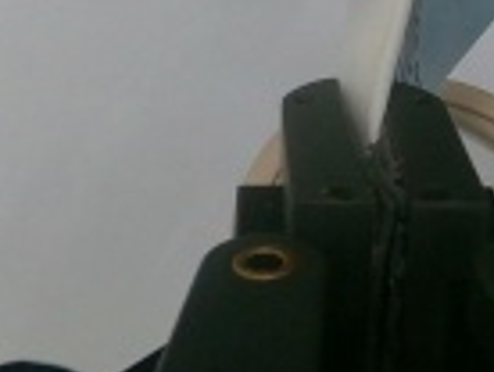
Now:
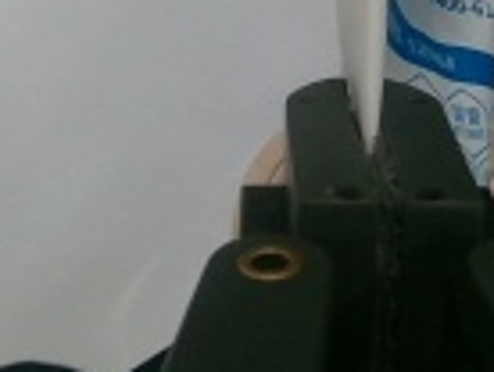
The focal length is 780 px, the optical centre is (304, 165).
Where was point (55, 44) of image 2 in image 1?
out of view
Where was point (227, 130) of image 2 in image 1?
[257, 68]
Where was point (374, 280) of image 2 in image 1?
on the gripper
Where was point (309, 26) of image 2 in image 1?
out of view
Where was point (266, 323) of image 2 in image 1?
on the gripper
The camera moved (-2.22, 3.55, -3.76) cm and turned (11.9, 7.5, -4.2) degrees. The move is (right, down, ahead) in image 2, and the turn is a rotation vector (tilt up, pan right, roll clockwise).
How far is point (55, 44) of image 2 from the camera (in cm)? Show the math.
In image 1: out of view, so can't triangulate
Estimated depth ≈ 33.4 cm
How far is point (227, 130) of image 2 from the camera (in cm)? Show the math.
In image 1: (257, 68)
Lens distortion: small
Without the rotation = (257, 68) rotated by (-11.9, -7.5, 4.2) degrees = (155, 223)
Disparity in y = 223 - 130 = 93 px
Pixels from centre = 223 - 165 = 58 px
Depth = (focal length × move down - pixels from centre × move ahead) / disparity = (780 × 3.55 - 58 × (-3.76)) / 93 = (2769 - (-218.08)) / 93 = 2987.08 / 93 = 32.1 cm
